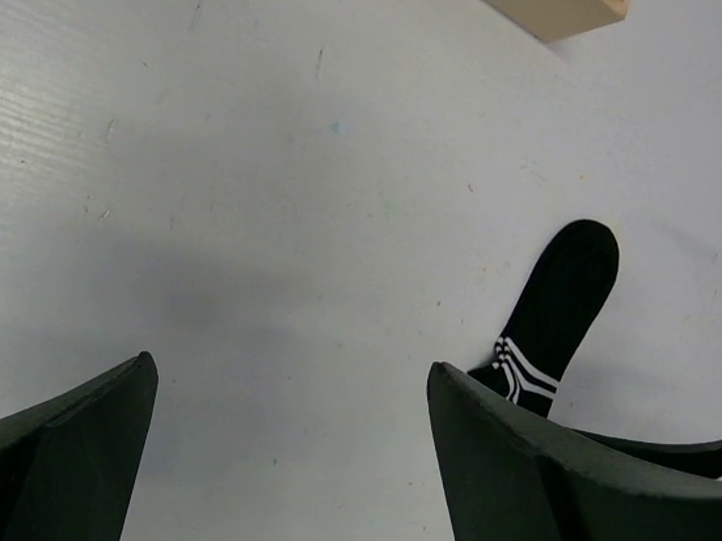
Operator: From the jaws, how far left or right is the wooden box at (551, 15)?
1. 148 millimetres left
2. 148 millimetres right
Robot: 2
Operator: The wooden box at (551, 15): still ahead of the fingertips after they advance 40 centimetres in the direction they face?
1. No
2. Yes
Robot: 1
